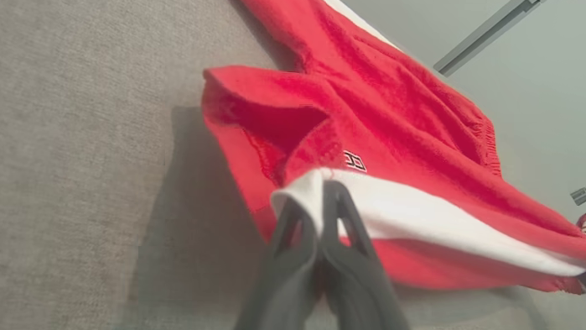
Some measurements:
**Checking: how far is point column 455, row 306 from my camera right now?
A) 456 mm
B) 267 mm**
B

**Depth ordering question: point column 473, row 134 in front of point column 96, row 291 relative to the camera?
A) Yes
B) No**
B

**Is point column 46, row 25 located more distant from the camera compared to point column 39, row 288?
A) No
B) Yes**
B

**How much distance separates the camera from point column 270, row 29?
A) 57 mm
B) 166 mm
C) 285 mm
D) 97 mm**
C

